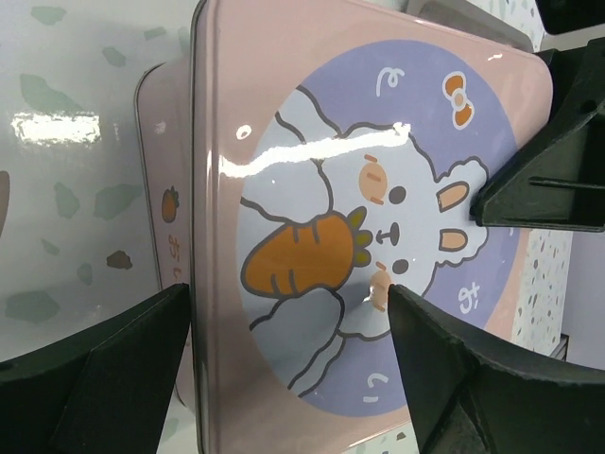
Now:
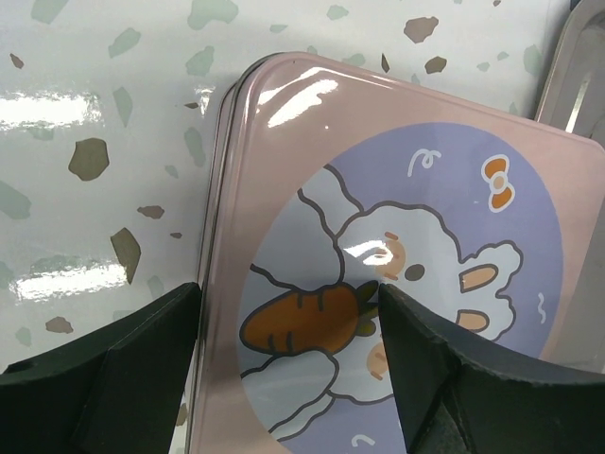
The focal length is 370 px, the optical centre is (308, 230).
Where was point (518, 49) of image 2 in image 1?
hidden
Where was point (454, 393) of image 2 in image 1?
on the gripper
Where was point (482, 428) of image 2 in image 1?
on the gripper
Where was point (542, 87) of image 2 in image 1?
hidden
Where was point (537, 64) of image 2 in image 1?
hidden
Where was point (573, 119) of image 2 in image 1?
hidden
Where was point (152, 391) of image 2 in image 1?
on the gripper
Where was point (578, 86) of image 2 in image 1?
hidden
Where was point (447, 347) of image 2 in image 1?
on the gripper
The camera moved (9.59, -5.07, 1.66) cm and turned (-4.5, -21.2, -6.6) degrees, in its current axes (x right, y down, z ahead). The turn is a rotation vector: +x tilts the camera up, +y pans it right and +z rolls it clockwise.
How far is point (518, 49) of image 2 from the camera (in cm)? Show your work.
In image 1: hidden, so can't triangulate
Depth by eye: about 21.2 cm
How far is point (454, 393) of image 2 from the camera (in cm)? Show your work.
In image 1: it moves with the camera, so can't triangulate
Depth by eye: about 7.5 cm
